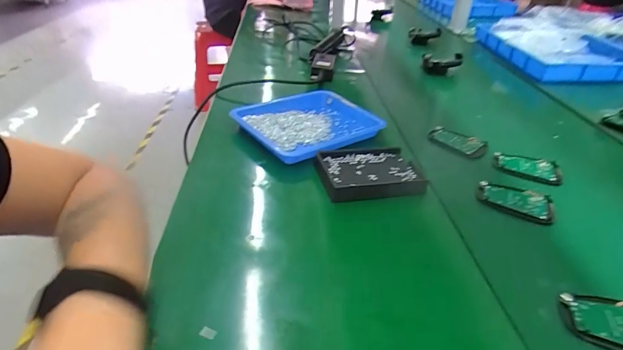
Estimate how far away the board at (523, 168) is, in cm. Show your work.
Edge pixels: (493, 159), (561, 175)
Real span ≈ 11.2 cm
Apparent span = sqrt((561 - 493)^2 + (175 - 159)^2) = 70 px
Focal length ≈ 370 px
Depth = focal length * real span / apparent span = 370 * 11.2 / 70 = 59.2 cm
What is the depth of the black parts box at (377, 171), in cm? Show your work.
Edge pixels: (320, 178), (418, 169)
Real span ≈ 14.0 cm
Apparent span = sqrt((418 - 320)^2 + (178 - 169)^2) = 98 px
Depth = focal length * real span / apparent span = 370 * 14.0 / 98 = 52.9 cm
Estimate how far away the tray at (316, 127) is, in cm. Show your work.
Edge pixels: (230, 112), (385, 126)
Real span ≈ 26.7 cm
Apparent span = sqrt((385 - 230)^2 + (126 - 112)^2) = 156 px
Depth = focal length * real span / apparent span = 370 * 26.7 / 156 = 63.3 cm
